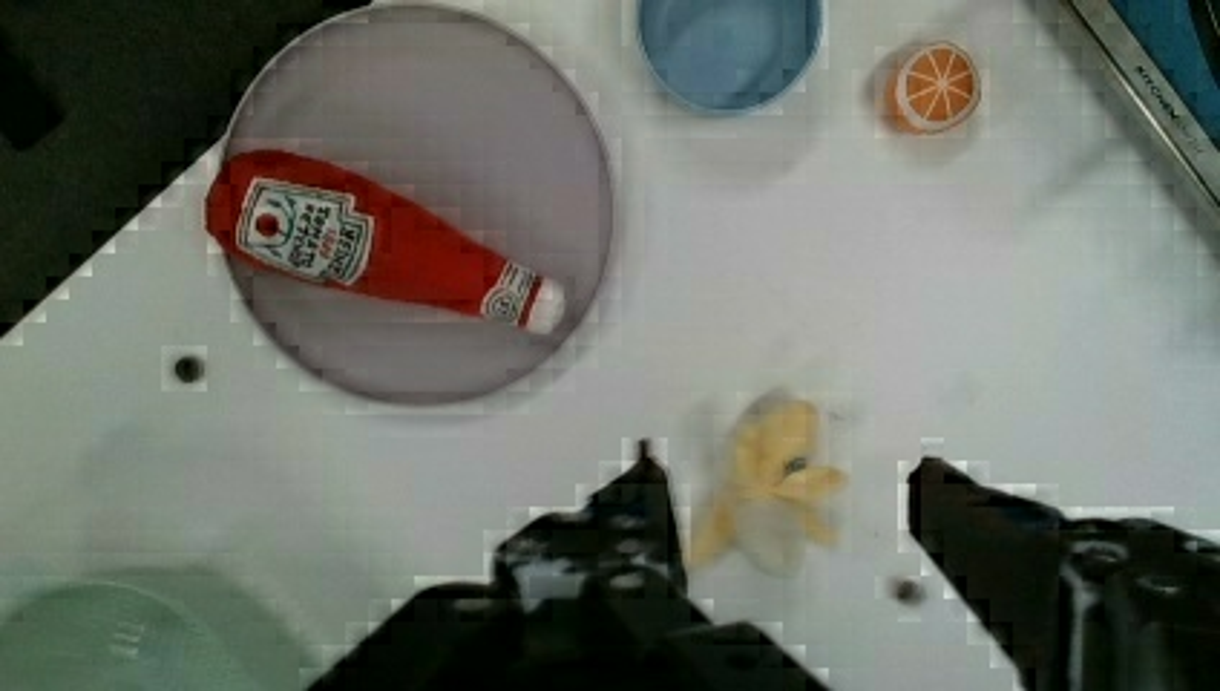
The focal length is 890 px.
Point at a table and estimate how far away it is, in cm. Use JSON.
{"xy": [864, 303], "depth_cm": 56.8}
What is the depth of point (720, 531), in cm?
56.2
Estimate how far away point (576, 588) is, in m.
0.108
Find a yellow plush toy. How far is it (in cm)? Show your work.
Location: (772, 482)
Opposite edges: (758, 566), (790, 399)
Size in pixels = sqrt((790 - 758)**2 + (566 - 399)**2) = 170 px
Actual size ~ 10.7 cm
Distance = focal length * actual size / size in pixels = 890 * 10.7 / 170 = 56.0 cm
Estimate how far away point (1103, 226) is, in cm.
57.3
